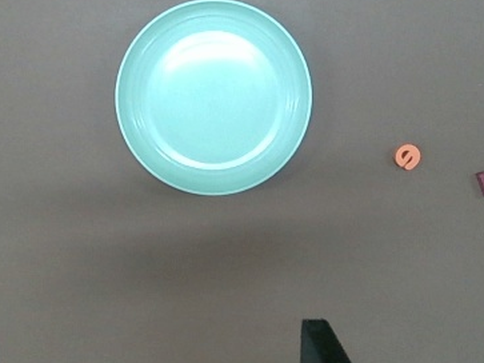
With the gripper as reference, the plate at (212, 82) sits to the right.
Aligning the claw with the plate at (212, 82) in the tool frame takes 4.1 centimetres right and 8.4 centimetres up.
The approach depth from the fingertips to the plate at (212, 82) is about 38.3 centimetres.
